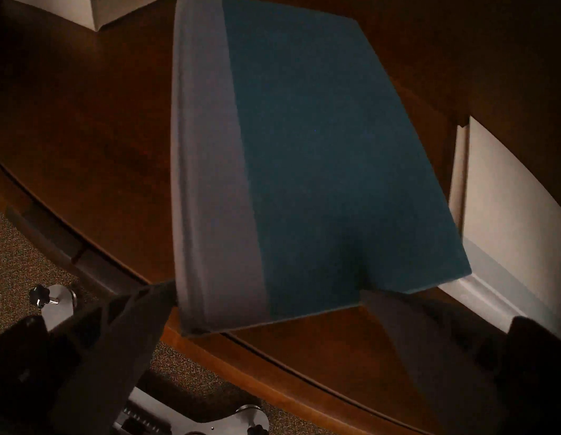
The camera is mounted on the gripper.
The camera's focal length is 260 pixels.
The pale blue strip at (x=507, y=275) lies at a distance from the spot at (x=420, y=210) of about 0.108 m.
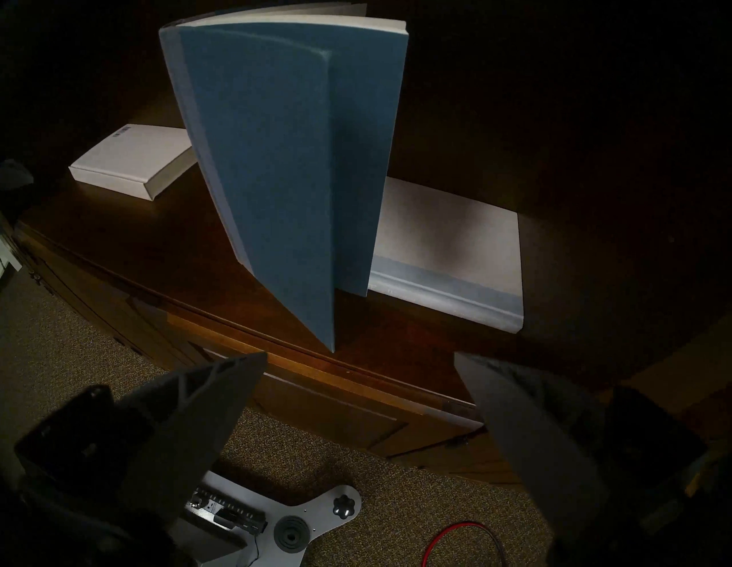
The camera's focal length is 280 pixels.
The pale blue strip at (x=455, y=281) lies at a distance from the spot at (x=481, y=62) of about 0.243 m.
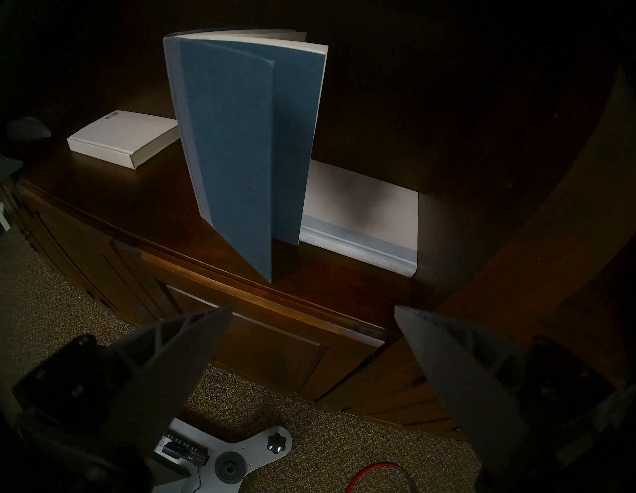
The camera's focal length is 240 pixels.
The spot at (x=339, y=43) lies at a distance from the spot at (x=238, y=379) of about 1.045 m.
